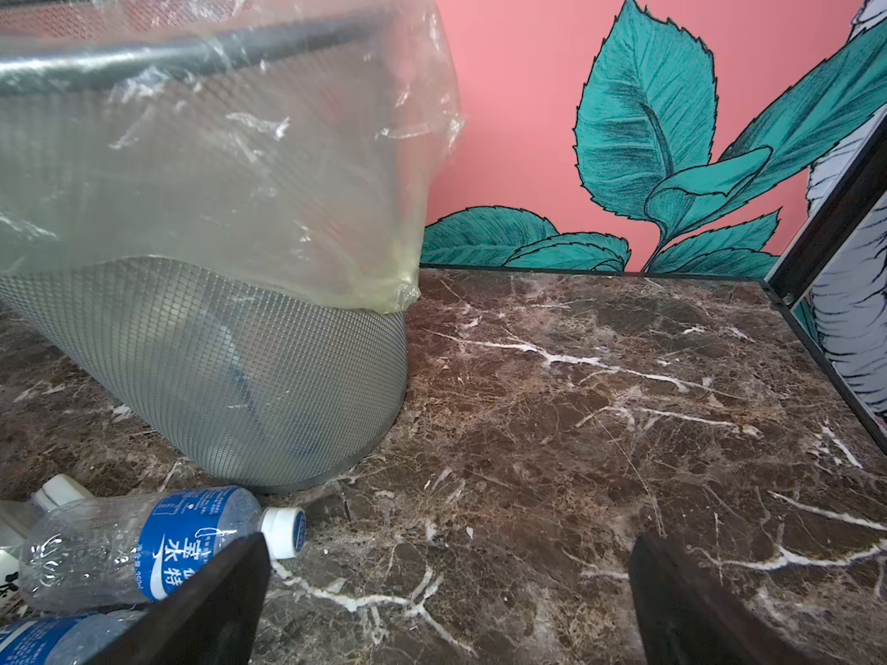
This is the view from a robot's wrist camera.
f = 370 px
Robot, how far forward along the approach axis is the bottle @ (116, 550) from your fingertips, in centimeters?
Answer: 9.2 cm
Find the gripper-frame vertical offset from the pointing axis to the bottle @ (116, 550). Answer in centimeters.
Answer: down: 12.2 cm
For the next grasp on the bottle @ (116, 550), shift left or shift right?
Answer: left
